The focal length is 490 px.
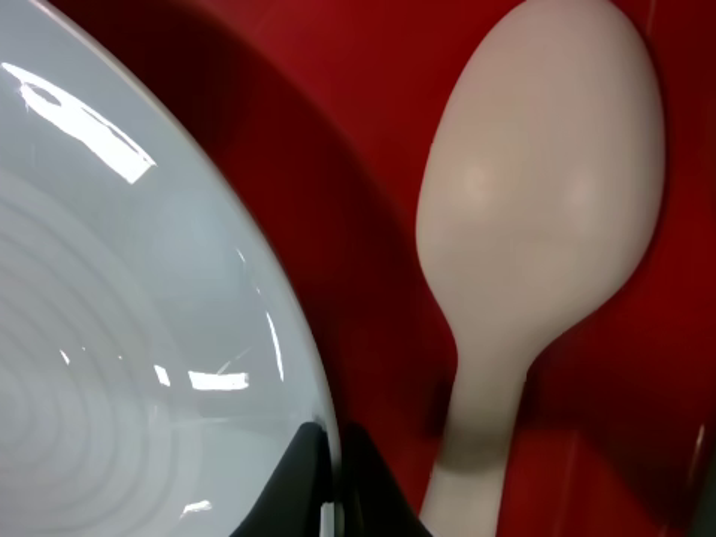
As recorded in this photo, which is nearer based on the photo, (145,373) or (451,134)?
(451,134)

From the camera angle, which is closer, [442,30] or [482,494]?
[442,30]

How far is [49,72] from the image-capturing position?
0.290ft

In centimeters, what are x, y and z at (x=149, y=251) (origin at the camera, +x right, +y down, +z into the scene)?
(-4.4, -0.4, 9.9)

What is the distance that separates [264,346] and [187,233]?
0.094ft

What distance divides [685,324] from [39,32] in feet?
0.408

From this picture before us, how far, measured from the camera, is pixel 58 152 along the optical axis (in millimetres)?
94

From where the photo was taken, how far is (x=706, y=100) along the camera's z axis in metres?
0.070

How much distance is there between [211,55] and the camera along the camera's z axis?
0.079 meters

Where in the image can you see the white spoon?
[545, 194]

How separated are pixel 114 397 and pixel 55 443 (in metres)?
0.025

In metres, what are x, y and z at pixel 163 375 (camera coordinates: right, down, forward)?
(-0.045, 0.025, 0.110)

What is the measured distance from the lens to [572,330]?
0.289 ft

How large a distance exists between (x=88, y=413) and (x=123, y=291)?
37 millimetres

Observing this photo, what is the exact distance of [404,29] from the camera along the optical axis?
7.5 cm

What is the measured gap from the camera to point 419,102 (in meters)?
0.080

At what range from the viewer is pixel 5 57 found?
8.8 cm
